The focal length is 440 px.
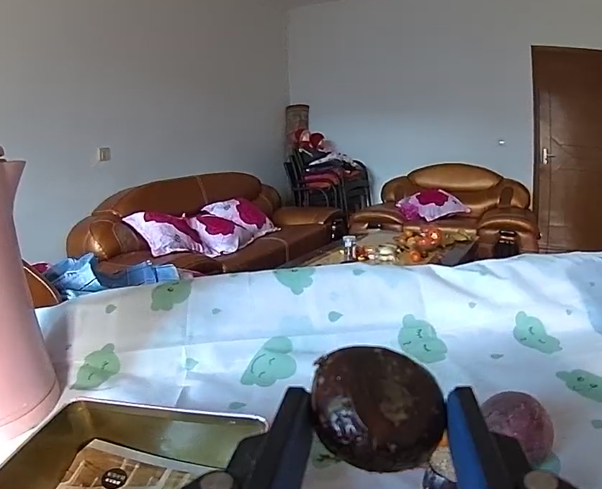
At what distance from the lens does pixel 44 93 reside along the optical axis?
2281 mm

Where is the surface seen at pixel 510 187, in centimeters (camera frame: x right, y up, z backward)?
(180.9, 53.2, -352.2)

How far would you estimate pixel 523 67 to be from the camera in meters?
3.652

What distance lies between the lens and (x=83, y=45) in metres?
2.492

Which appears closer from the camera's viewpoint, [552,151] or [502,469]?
[502,469]

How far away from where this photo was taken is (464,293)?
0.436 m

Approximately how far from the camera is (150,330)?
0.415 metres

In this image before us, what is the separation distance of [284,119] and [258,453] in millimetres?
4856

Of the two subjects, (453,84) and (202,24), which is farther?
(453,84)

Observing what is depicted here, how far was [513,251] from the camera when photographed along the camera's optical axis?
9.832 ft

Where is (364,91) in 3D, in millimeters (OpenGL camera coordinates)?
(619, 1610, -4403)

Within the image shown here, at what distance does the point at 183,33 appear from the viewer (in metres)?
3.297

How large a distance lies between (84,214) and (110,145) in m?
0.518

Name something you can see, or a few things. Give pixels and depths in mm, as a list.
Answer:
- dark brown fruit (377, 418): 102 mm

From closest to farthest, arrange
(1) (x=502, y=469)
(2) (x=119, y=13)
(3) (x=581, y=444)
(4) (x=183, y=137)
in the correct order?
(1) (x=502, y=469) → (3) (x=581, y=444) → (2) (x=119, y=13) → (4) (x=183, y=137)

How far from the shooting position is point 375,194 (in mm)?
4505

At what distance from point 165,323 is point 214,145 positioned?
137.93 inches

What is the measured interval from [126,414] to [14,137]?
2576mm
